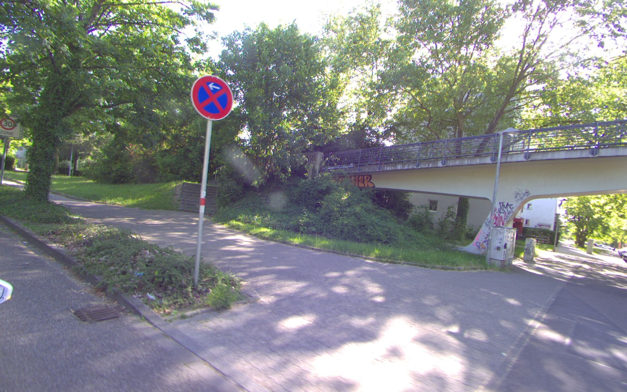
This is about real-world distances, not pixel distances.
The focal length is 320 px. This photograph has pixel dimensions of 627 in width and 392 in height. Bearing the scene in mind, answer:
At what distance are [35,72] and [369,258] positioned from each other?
585 inches

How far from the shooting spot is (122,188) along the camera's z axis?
21.6 meters

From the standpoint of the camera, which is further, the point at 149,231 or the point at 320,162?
the point at 320,162

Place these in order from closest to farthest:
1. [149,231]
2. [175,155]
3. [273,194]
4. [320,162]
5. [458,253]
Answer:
[149,231] → [458,253] → [273,194] → [320,162] → [175,155]

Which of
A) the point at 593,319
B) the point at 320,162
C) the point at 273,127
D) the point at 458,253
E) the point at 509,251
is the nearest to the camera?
the point at 593,319

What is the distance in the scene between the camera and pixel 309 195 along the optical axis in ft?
54.4

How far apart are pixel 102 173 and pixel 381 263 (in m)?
23.6

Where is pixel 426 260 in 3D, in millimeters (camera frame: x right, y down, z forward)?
(3377, 1622, 9733)

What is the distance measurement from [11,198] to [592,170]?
70.5 feet

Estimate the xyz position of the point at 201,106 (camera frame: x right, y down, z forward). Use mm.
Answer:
(-1571, -1303, 4456)

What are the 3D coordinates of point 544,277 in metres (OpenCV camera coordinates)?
(7.80, 2.36, 10.93)

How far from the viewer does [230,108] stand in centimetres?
467

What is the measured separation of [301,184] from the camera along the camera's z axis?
16.7 metres

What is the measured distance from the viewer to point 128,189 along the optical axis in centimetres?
2092

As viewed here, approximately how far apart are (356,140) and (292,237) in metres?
15.5

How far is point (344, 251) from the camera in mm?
9732

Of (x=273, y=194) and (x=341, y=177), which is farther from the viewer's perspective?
(x=341, y=177)

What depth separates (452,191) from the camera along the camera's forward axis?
16324mm

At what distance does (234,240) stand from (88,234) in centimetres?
370

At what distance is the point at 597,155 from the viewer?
12115 millimetres

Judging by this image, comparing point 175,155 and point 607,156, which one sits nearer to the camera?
point 607,156

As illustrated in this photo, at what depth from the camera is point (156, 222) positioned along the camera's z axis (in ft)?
38.0

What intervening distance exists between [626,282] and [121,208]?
70.5ft
